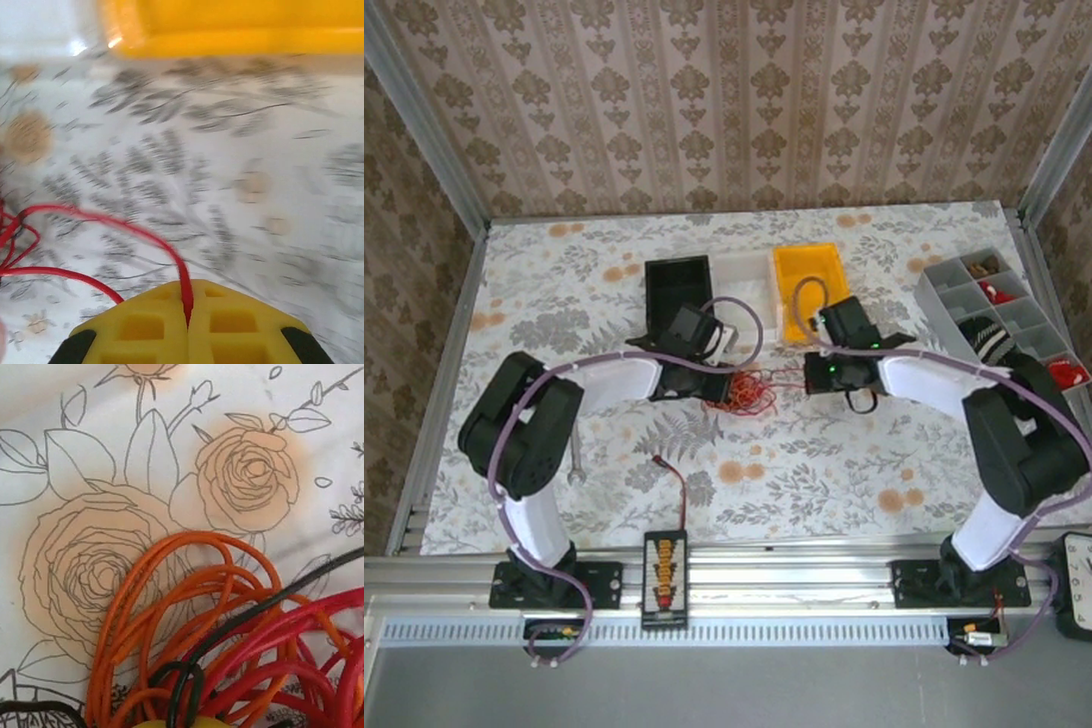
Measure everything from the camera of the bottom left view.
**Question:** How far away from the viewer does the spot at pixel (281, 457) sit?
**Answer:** It's roughly 11.8 cm from the lens.

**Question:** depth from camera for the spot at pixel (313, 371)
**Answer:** That's 12.2 cm.

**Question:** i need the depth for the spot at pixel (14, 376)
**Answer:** That's 6.5 cm.

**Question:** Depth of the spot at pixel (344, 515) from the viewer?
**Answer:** Approximately 12.1 cm.

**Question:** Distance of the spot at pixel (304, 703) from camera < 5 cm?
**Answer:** no

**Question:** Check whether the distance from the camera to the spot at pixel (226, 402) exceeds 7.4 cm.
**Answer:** yes

